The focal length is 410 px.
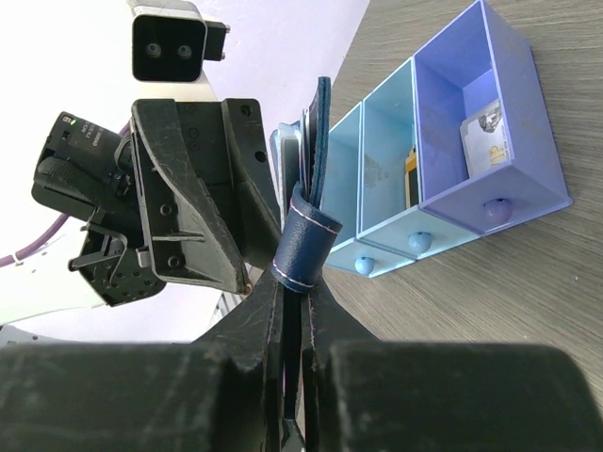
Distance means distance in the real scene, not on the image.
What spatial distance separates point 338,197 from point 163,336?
58.0cm

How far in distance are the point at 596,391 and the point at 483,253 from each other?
0.125 m

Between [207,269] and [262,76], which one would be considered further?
[262,76]

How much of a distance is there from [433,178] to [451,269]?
0.089 m

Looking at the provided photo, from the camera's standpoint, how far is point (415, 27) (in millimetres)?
526

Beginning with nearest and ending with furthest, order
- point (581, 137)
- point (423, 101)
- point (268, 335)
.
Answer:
1. point (268, 335)
2. point (581, 137)
3. point (423, 101)

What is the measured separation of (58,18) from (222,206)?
0.563m

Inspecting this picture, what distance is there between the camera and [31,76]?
614 mm

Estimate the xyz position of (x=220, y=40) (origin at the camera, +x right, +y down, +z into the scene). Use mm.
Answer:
(-50, -113, 249)

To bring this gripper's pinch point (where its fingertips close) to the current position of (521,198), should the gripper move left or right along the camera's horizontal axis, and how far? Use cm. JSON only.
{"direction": "right", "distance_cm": 15.6}

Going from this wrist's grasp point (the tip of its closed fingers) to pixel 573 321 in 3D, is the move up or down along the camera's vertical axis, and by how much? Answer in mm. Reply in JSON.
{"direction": "down", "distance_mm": 45}

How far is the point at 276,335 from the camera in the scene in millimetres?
84

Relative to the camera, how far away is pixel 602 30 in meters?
0.302

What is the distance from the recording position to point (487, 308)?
317 millimetres

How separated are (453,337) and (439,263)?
7.0 cm

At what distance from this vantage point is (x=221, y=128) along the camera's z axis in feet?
0.812

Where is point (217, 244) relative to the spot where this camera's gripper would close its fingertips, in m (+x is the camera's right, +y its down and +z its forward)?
(-0.035, -0.009, 0.034)

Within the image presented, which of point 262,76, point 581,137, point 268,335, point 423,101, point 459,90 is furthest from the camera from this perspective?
point 262,76

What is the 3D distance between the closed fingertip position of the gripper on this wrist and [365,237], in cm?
22.0

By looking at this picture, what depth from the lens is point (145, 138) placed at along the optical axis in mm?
213

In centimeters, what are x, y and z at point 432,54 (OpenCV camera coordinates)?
(12.0, -15.8, 37.1)

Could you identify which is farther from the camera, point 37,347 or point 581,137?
point 581,137

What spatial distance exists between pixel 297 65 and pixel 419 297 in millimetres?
513

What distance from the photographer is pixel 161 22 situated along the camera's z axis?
0.225 metres

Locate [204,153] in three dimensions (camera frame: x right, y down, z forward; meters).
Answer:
(-0.057, -0.043, 0.242)

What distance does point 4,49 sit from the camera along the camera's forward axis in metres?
0.592
